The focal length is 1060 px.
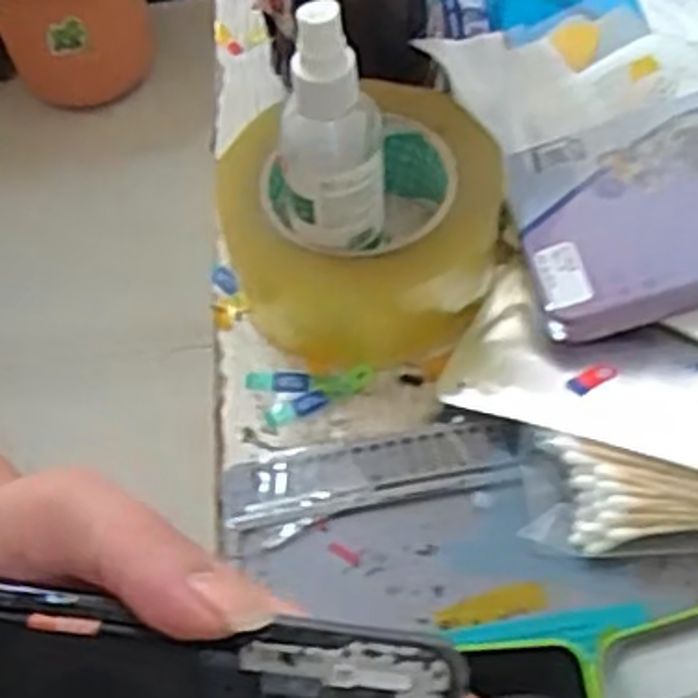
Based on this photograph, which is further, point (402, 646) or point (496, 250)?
point (496, 250)

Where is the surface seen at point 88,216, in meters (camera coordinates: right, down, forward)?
(-0.392, -0.199, 1.591)

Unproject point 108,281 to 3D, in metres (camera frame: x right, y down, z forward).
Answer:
(-0.349, -0.097, 1.534)

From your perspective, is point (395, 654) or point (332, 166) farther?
point (332, 166)

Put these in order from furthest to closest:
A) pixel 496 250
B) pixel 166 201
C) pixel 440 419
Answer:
pixel 166 201, pixel 496 250, pixel 440 419

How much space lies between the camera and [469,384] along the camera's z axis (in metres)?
0.417

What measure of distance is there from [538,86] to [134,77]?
119.0 cm

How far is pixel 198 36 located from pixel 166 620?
1.640 metres

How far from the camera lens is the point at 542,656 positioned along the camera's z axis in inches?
13.23

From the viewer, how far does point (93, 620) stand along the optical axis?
253 millimetres

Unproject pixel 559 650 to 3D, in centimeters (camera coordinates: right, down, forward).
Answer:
(6.7, 9.6, 33.6)

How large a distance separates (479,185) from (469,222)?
0.018 metres

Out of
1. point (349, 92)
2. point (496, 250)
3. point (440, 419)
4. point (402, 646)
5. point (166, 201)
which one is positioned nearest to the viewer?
point (402, 646)

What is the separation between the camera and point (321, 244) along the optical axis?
417mm

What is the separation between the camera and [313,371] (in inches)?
17.25

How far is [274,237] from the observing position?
0.425 metres

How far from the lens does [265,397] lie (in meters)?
0.434

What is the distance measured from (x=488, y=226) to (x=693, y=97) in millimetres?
104

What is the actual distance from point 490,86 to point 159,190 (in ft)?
3.835

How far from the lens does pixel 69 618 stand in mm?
254

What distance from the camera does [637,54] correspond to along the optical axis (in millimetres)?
496

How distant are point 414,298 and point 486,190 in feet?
0.198

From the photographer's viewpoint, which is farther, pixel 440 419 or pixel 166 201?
pixel 166 201
